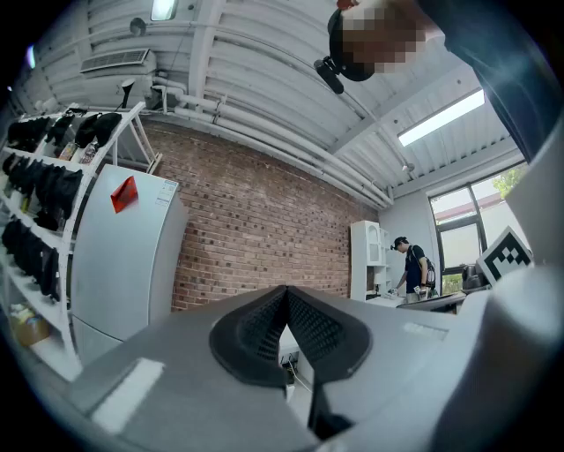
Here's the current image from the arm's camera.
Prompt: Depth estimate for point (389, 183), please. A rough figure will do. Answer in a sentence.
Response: In this image, the depth of point (389, 183) is roughly 7 ft.

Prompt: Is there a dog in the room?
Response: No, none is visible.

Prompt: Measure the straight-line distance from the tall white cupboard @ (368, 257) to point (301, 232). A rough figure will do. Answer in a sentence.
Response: Measured point to point, the tall white cupboard @ (368, 257) and point (301, 232) are 3 ft apart.

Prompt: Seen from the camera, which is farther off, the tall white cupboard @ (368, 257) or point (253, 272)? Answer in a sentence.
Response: Of the tall white cupboard @ (368, 257) and point (253, 272), the more distant from the viewpoint is the tall white cupboard @ (368, 257).

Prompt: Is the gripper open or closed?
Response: The gripper looks nearly closed, with its fingertips together or almost touching.

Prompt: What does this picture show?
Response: A wide-angle view from a gripper in a room with a brick wall, a white metal ceiling, a tall pale fridge-like cabinet, shelves of dark items on the left, and people on the right.

